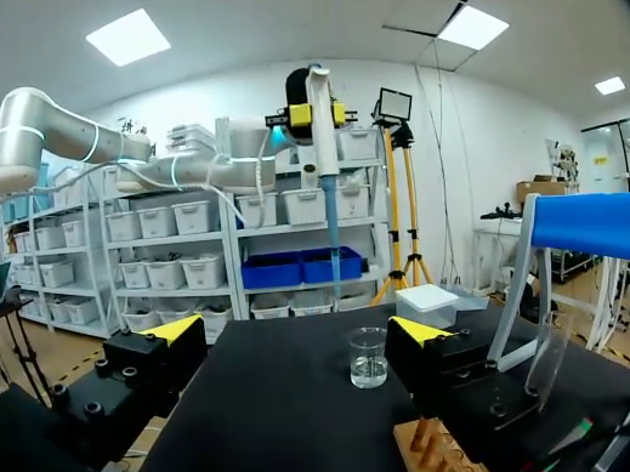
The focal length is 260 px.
what's the real distance pixel (x=187, y=265) to pixel (x=484, y=119)
I get 3.56 m.
So how far away from us is pixel (x=404, y=101) in this picture?
It's 1.57 m away.
Is pixel (x=198, y=206) or pixel (x=426, y=106) the nearer one?
Pixel (x=198, y=206) is in front.
Do you think pixel (x=484, y=119) or pixel (x=91, y=306) is closer to the camera?
Pixel (x=91, y=306), I think.
How far do you reckon pixel (x=91, y=306) is from pixel (x=198, y=206)?
Around 1.83 m.
How far away does pixel (x=187, y=265) sit from the point where this was shot?
Its depth is about 1.71 m.
Any idea how far pixel (x=102, y=352) is from pixel (x=404, y=101)?
Close to 3.24 m.
Does pixel (x=102, y=352) fall at a range of less than 4 m from the camera?
yes
